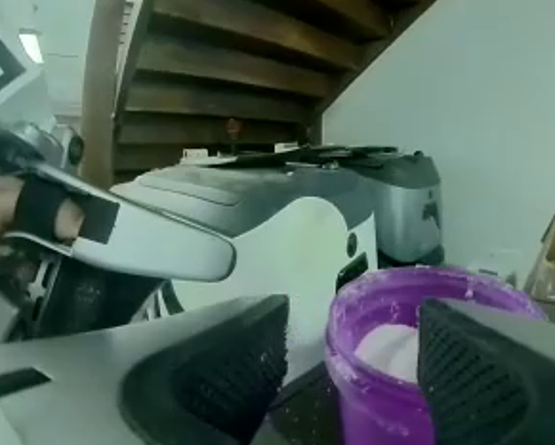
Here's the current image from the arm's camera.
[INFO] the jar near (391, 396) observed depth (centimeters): 15.0
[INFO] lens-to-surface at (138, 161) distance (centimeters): 164.7
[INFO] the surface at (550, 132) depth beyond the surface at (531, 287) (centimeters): 27.5
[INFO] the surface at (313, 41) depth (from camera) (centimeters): 127.7
